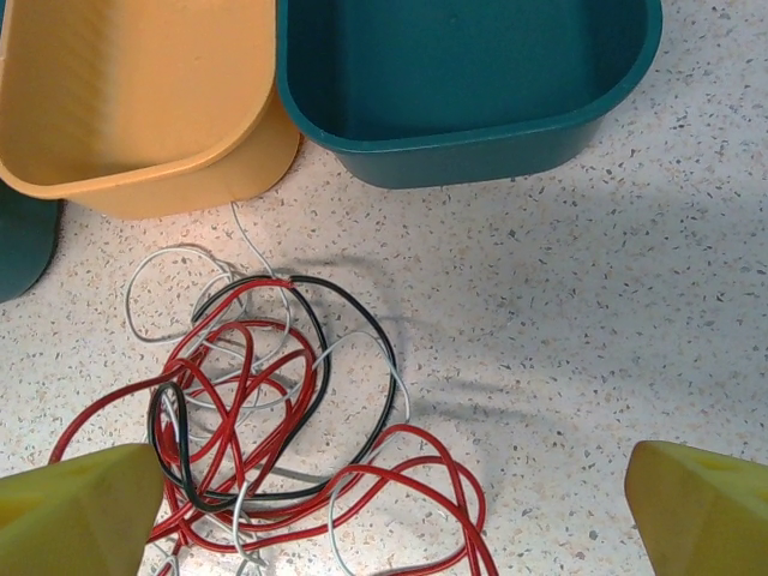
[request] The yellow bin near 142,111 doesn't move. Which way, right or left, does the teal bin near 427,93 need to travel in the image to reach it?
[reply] left
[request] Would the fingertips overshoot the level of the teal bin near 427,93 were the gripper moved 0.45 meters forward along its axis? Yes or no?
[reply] Yes.
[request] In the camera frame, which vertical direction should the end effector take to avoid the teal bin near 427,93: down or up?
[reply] down
